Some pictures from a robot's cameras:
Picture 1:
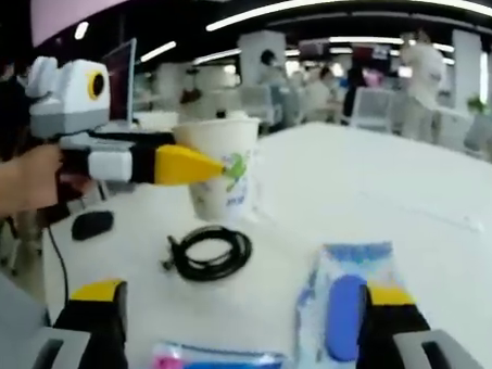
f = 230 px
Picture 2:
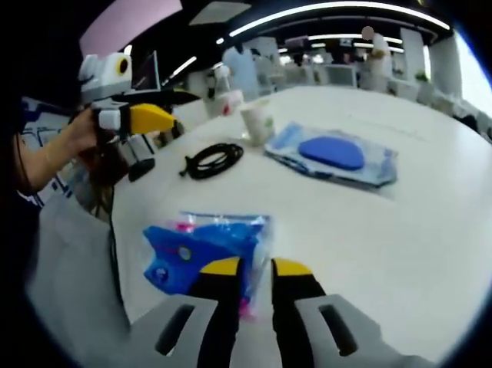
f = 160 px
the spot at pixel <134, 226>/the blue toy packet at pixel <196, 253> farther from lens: spot at pixel <134, 226>
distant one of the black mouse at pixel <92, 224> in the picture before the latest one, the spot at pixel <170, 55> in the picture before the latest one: spot at pixel <170, 55> in the picture before the latest one
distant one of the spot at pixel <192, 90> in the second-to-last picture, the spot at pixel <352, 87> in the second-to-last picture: spot at pixel <192, 90> in the second-to-last picture
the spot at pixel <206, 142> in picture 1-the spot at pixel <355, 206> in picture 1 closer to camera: spot at pixel <206, 142> in picture 1
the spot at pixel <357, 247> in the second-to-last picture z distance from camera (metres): 0.27
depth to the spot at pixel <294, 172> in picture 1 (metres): 0.57
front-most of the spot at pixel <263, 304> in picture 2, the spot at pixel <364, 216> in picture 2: spot at pixel <263, 304> in picture 2
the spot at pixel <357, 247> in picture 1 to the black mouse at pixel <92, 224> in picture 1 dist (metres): 0.45
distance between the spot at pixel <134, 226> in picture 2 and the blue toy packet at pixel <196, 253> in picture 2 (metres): 0.17
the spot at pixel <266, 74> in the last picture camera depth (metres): 2.37
